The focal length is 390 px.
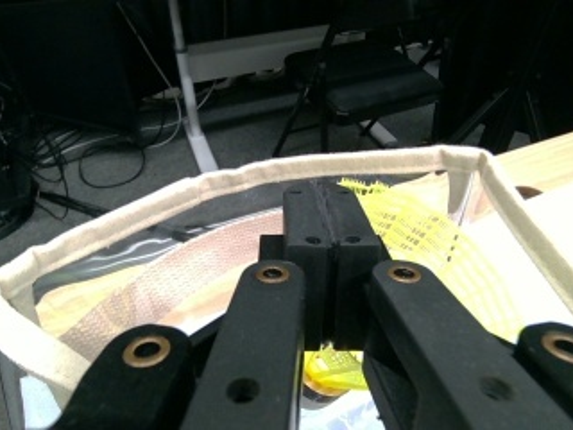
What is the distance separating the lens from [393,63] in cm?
122.2

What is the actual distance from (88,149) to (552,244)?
1.802 m

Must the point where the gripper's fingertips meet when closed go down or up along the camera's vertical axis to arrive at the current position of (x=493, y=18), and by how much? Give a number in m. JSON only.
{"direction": "up", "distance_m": 0.621}

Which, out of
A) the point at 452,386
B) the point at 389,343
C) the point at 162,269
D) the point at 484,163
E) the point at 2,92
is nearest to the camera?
the point at 452,386

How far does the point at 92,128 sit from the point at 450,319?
1762 mm

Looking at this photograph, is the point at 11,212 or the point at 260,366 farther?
the point at 11,212

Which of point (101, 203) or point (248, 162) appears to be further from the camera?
point (248, 162)

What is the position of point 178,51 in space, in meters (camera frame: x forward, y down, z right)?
(1.418, -0.598, -0.395)

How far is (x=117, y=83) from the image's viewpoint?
1390mm

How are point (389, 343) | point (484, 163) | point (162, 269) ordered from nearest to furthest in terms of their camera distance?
point (389, 343), point (484, 163), point (162, 269)

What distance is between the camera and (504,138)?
4.742 feet

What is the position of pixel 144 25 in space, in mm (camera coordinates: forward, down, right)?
(1565, -762, -574)

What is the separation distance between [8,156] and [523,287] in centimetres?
163.3

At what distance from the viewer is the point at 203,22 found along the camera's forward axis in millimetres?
1526

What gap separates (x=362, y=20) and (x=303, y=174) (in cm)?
89.6

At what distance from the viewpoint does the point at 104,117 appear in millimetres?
1524

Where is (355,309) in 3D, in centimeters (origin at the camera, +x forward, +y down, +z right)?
(8.8, 2.1, 1.6)

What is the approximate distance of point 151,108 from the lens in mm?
1856

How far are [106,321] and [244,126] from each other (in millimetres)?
1687

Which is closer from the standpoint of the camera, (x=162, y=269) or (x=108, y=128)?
(x=162, y=269)

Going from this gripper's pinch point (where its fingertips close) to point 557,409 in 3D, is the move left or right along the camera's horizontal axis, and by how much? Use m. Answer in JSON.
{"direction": "right", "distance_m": 0.022}

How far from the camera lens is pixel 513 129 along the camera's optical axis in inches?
55.99

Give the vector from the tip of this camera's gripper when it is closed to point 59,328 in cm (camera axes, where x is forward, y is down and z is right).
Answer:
(21.4, 9.3, -20.1)

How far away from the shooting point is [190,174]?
152.2cm

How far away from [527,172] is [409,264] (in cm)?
51.2

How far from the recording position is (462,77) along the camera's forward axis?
136.5 cm

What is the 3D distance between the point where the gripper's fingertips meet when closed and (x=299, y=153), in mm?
1498
